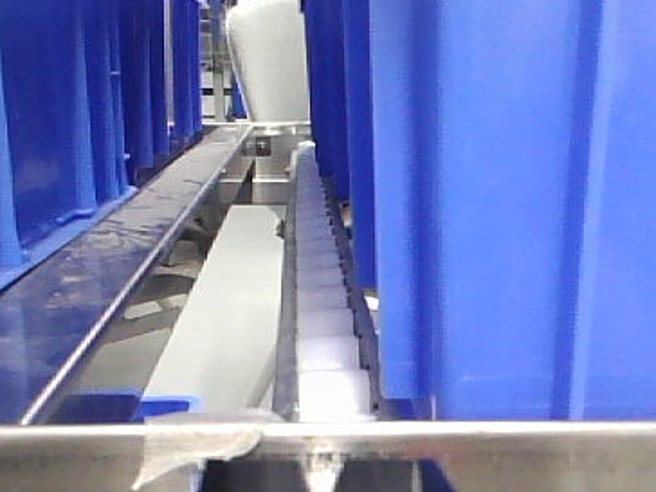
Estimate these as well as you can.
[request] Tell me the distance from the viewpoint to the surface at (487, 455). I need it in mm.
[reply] About 202 millimeters.
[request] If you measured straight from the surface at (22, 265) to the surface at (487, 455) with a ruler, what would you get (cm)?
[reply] About 23.8 centimeters.
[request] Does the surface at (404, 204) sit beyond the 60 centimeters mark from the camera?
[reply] No.
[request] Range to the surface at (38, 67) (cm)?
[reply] About 42.0 centimeters.
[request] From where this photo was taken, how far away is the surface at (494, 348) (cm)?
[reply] About 21.3 centimeters.
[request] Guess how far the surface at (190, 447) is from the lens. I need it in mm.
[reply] About 201 millimeters.
